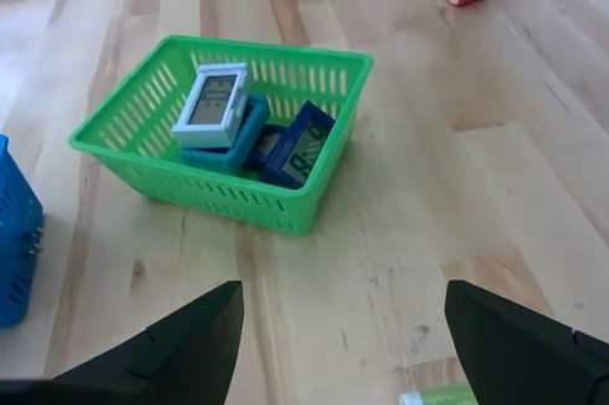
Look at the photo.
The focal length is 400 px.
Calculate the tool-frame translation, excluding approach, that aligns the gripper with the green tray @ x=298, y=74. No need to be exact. left by 2 centimeters and up by 6 centimeters
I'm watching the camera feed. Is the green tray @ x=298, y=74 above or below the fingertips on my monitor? above
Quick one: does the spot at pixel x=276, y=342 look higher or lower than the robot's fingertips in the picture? lower
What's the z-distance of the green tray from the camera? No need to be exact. 25 centimeters
